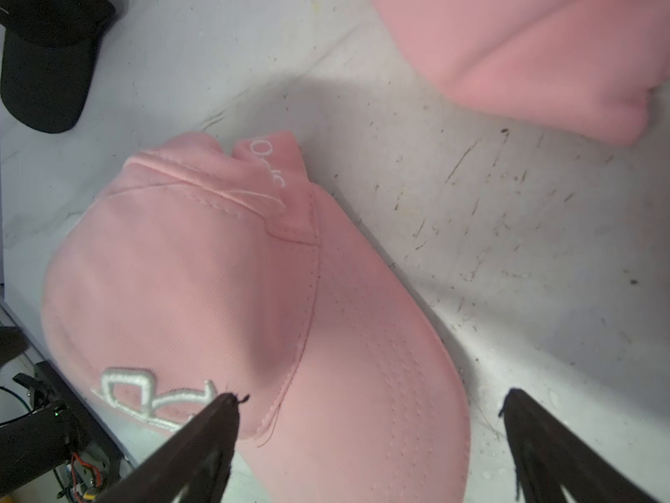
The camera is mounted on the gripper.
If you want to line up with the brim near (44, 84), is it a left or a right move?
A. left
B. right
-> A. left
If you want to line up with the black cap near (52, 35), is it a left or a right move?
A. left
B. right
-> A. left
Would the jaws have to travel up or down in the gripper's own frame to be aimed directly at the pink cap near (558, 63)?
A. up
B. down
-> A. up
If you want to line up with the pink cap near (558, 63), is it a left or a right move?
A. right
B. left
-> A. right
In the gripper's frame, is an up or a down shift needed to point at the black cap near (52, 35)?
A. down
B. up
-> B. up
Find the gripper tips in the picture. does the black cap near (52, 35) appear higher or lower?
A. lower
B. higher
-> B. higher
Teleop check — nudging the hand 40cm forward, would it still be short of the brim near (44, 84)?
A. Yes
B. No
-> B. No
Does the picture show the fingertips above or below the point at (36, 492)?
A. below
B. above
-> B. above
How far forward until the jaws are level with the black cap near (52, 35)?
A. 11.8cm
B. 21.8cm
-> B. 21.8cm
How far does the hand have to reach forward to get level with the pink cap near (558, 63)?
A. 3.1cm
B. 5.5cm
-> B. 5.5cm
